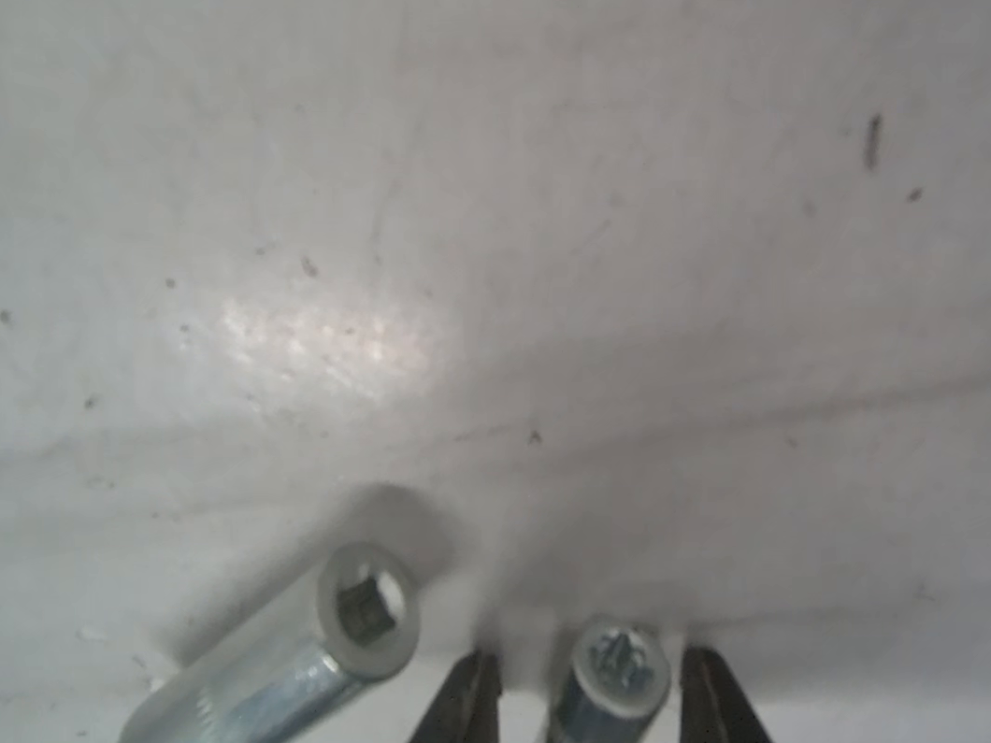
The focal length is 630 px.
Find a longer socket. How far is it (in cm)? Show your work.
Position in the image: (273, 691)
Opposite edges: (228, 632), (303, 733)
Span in the image = √((303 - 228)² + (733 - 632)²) = 126 px
Physical span ≈ 1.6 cm
Depth = focal length × physical span / span in the image = 630 × 1.6 / 126 = 8.0 cm
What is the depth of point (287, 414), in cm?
7.8
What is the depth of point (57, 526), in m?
0.089
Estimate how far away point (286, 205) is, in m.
0.067
